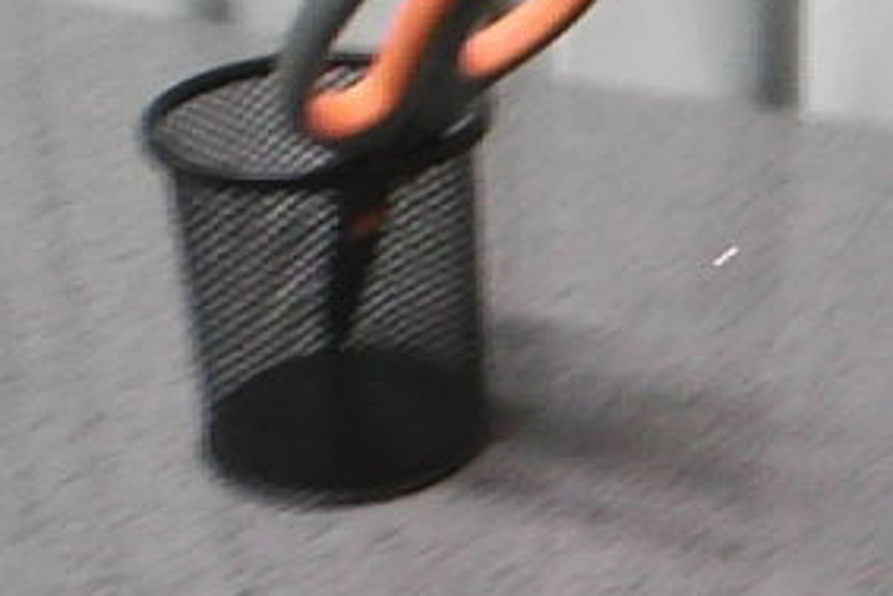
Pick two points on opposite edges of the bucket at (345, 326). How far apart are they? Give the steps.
True size ≈ 7.3 cm
Edges: (186, 278), (476, 281)
Size in pixels = √((476 − 186)² + (281 − 278)²) = 290 px
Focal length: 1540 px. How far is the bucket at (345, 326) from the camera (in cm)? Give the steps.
Distance = focal length × true size / size in pixels = 1540 × 7.3 / 290 = 38.8 cm
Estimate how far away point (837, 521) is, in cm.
40.2
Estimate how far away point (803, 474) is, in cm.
42.1
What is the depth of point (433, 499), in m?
0.41
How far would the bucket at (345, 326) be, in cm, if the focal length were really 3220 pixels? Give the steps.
Distance = focal length × true size / size in pixels = 3220 × 7.3 / 290 = 81.1 cm
